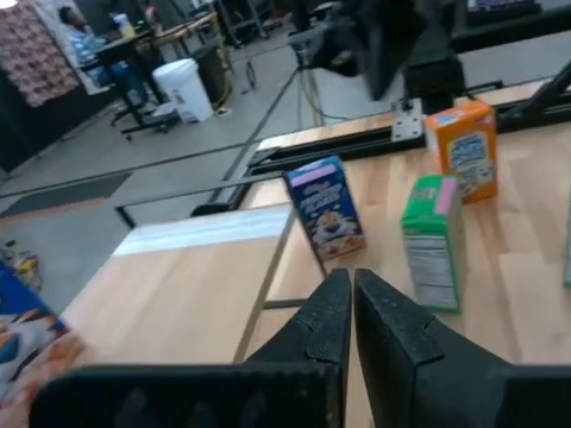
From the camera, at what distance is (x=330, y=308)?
78mm

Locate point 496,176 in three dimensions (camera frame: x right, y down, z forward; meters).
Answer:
(0.275, -0.049, 0.480)

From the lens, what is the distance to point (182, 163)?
334.4 centimetres

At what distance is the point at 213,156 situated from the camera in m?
3.25

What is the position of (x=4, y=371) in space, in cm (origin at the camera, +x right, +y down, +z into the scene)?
(-17.8, 10.0, 25.6)

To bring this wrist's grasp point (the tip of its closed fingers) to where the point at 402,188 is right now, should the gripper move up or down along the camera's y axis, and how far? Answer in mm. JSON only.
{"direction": "up", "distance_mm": 60}

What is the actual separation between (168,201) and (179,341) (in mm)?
2678

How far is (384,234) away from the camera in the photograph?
0.51 meters

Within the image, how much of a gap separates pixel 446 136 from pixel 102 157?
4.36 metres

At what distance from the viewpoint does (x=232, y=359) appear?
24.6cm

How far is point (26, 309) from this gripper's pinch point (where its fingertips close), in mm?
258

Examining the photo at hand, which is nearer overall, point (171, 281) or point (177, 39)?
point (171, 281)

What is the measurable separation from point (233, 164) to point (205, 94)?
148.7 cm

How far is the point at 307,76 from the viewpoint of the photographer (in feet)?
4.13

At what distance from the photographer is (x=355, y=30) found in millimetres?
347

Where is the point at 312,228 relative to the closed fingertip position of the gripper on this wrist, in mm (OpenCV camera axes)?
(15, -1, 375)

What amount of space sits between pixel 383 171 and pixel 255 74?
4650 millimetres

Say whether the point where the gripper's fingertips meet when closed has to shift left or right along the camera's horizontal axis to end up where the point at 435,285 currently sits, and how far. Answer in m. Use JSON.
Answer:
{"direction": "right", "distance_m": 0.127}

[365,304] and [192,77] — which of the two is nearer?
[365,304]

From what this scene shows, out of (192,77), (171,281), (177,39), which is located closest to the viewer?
(171,281)

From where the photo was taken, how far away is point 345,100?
3334 mm

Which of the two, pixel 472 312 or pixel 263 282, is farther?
pixel 472 312

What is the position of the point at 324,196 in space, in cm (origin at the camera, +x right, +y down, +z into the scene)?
(4.7, -2.0, 46.0)

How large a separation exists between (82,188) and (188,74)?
1473mm

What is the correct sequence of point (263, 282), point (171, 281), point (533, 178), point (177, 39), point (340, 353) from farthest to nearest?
1. point (177, 39)
2. point (533, 178)
3. point (171, 281)
4. point (263, 282)
5. point (340, 353)

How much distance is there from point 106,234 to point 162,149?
1325 millimetres

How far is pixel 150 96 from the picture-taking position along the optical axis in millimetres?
4304
